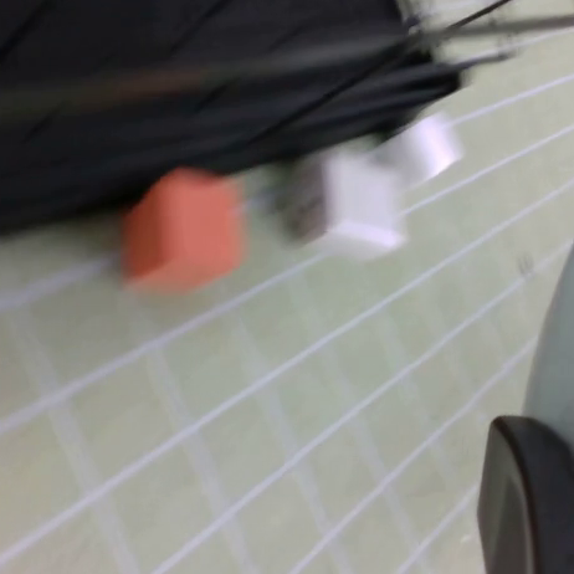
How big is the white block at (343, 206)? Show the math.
Physical size ≈ 6.3 cm
Opposite edges: (335, 149), (351, 257)
Size in the image = √((351 − 335)² + (257 − 149)²) = 109 px
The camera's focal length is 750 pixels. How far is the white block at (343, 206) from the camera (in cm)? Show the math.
Depth = focal length × physical size ÷ size in the image = 750 × 6.3 ÷ 109 = 43.3 cm
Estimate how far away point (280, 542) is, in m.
0.356
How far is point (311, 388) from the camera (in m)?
0.396
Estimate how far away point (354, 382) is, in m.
0.414
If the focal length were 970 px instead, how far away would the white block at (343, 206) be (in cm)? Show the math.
Depth = focal length × physical size ÷ size in the image = 970 × 6.3 ÷ 109 = 56.1 cm
